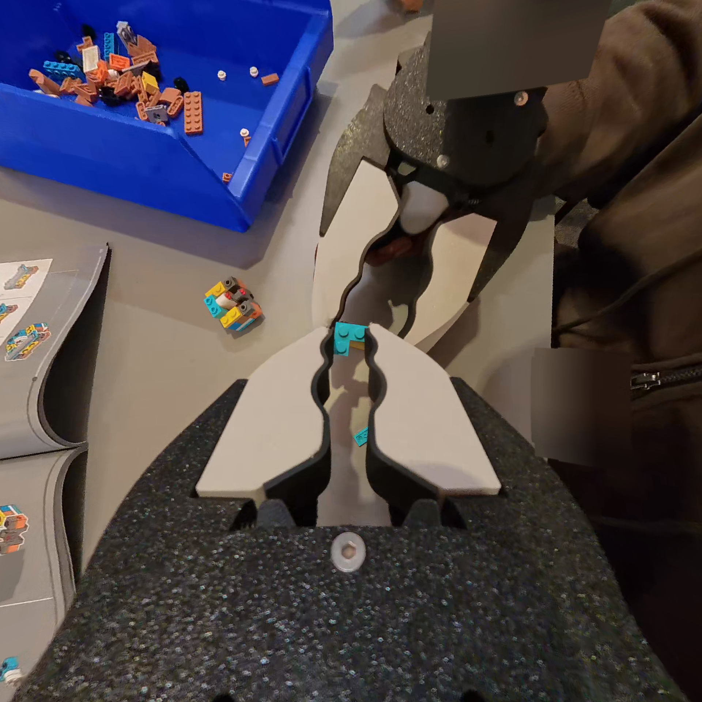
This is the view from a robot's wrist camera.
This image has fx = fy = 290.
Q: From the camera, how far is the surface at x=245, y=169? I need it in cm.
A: About 21 cm
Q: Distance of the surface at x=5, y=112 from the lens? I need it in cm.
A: About 18 cm
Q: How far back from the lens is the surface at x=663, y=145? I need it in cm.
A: About 24 cm
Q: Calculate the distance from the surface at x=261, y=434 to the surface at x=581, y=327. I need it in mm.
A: About 277 mm
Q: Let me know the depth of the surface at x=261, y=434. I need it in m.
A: About 0.08 m
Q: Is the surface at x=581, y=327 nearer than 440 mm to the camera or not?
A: Yes
